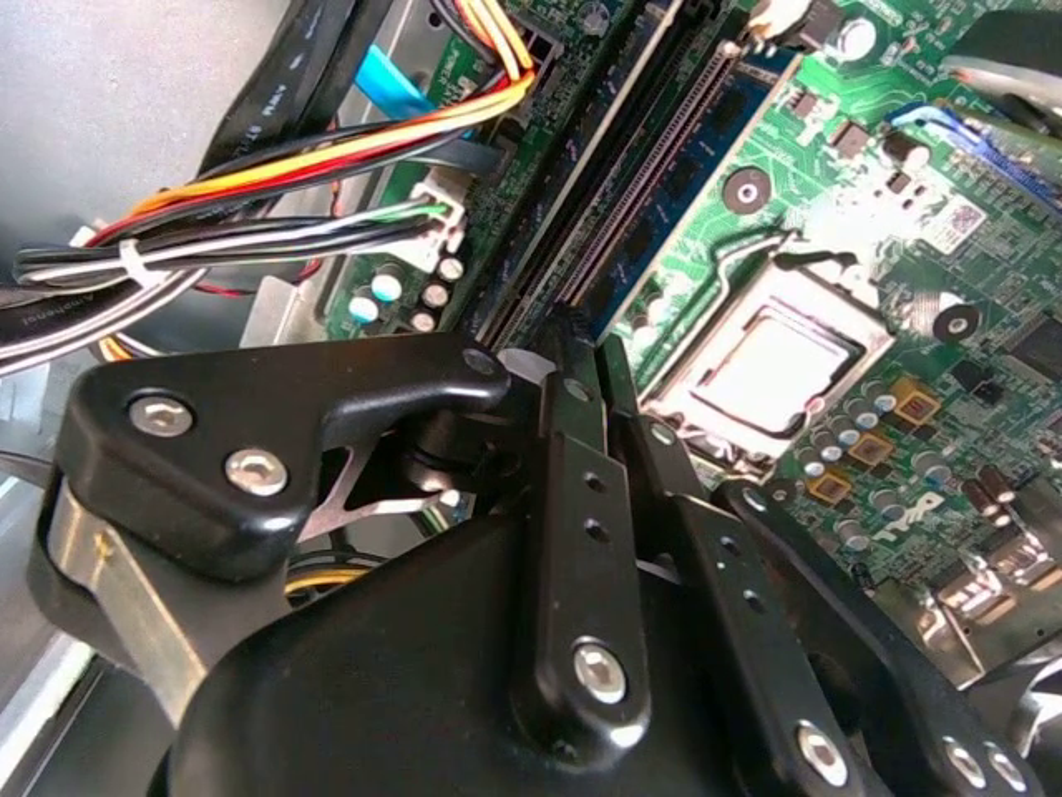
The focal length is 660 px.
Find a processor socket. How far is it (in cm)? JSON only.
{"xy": [790, 344], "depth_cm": 18.2}
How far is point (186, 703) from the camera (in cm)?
6.2
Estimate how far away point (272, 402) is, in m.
0.084
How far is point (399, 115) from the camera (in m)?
0.119
